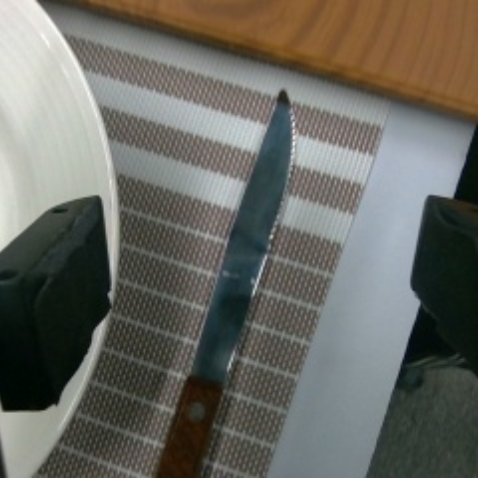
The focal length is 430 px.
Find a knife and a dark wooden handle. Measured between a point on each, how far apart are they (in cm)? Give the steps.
Knife: pixel (253, 228), depth ≈ 15.7 cm
Dark wooden handle: pixel (188, 437), depth ≈ 14.3 cm
Offset in the image plane ≈ 7.3 cm
Depth offset = 15.7 − 14.3 = 1.4 cm
Total distance = √(offset in the image plane² + depth offset²) = √(7.3² + 1.4²) = 7.4 cm
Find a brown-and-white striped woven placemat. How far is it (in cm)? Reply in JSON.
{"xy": [186, 94], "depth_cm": 16.3}
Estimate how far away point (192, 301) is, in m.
0.158
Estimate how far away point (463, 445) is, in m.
0.889
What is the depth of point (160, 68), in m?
0.164
